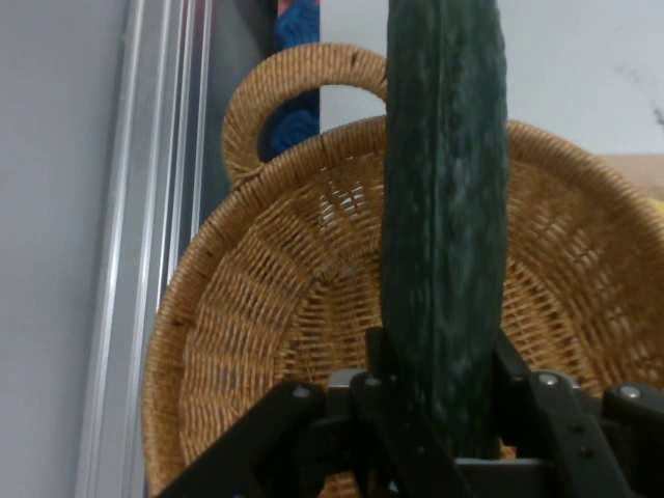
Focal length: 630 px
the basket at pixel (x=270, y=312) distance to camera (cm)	38.6
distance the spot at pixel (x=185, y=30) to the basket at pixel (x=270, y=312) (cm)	22.0
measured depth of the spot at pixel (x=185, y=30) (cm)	45.6
